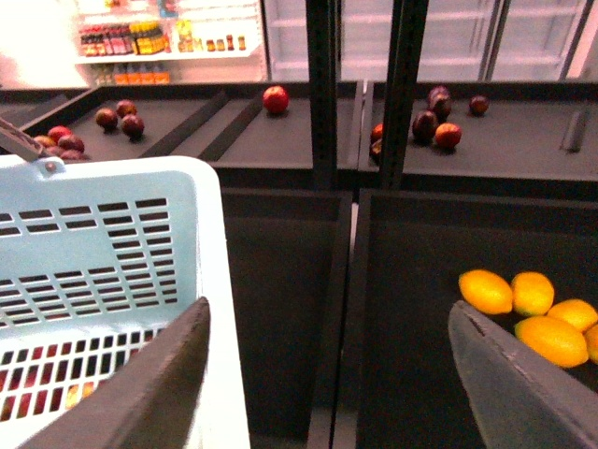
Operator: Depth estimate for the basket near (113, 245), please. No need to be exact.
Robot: The basket sits about 35 cm away.
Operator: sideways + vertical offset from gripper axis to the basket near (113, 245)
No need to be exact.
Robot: You'd move 18 cm to the left and 12 cm down.
